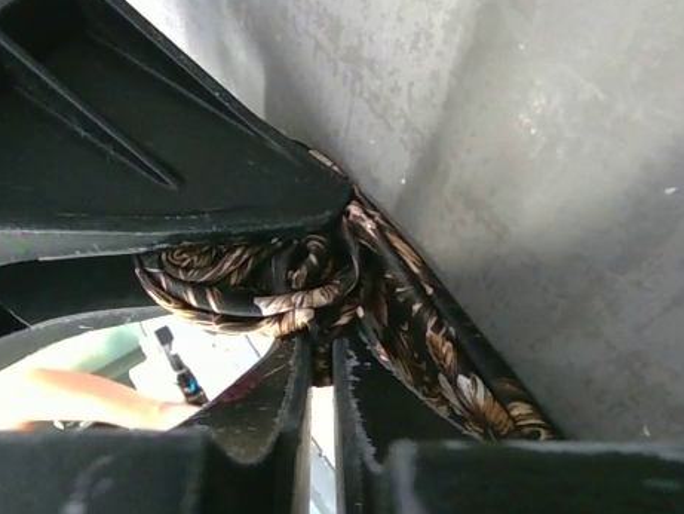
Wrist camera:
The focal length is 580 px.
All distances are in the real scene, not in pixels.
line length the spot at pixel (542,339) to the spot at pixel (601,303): 2 centimeters
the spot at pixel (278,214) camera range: 12 centimeters
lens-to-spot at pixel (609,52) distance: 6 centimeters
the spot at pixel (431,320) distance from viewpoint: 11 centimeters
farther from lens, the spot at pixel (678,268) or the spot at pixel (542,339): the spot at pixel (542,339)
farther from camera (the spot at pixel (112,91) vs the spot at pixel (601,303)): the spot at pixel (112,91)
